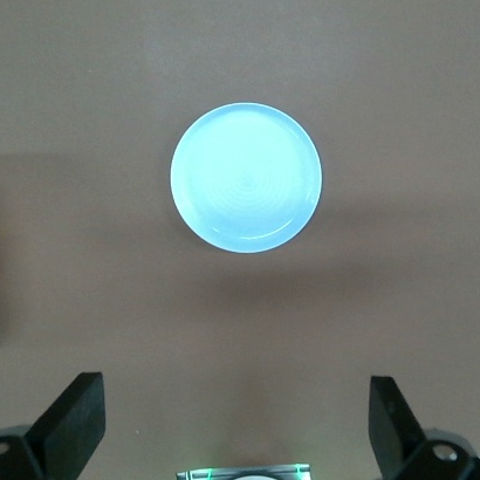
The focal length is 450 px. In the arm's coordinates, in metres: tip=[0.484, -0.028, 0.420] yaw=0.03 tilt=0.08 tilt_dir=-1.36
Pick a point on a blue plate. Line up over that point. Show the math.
Blue plate: at (247, 177)
Going straight down, the gripper lands at: (254, 205)
Error right in the picture ≈ -0.008 m
Error up in the picture ≈ 0.035 m
Picture right, in the arm's axes = (cos(yaw), sin(yaw)) = (cos(0.03), sin(0.03)) = (1.000, 0.030)
Picture up, in the arm's axes = (-sin(yaw), cos(yaw)) = (-0.030, 1.000)
Move = error right * picture right + error up * picture up = -0.008 * (1.000, 0.030) + 0.035 * (-0.030, 1.000) = (-0.009, 0.035) m
Target = tip + move = (0.484, -0.028) + (-0.009, 0.035) = (0.475, 0.007) m
Distance to move = sqrt((-0.009)^2 + 0.035^2) = 0.036 m
Lined up before the move (within 0.02 m)? 0.036 >= 0.02, so no
